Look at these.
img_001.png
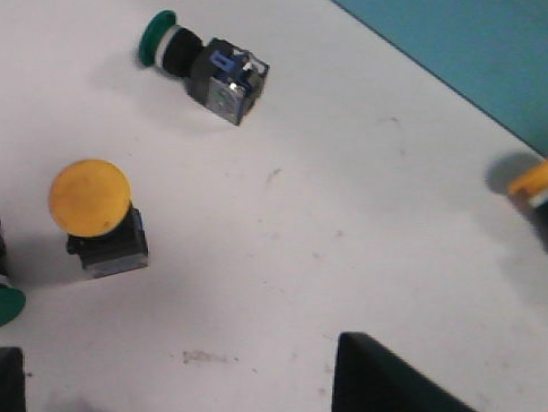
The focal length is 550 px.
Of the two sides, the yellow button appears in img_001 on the left.
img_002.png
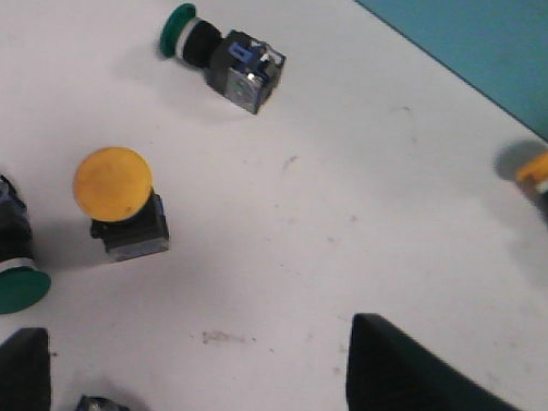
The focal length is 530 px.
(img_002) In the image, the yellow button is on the left.
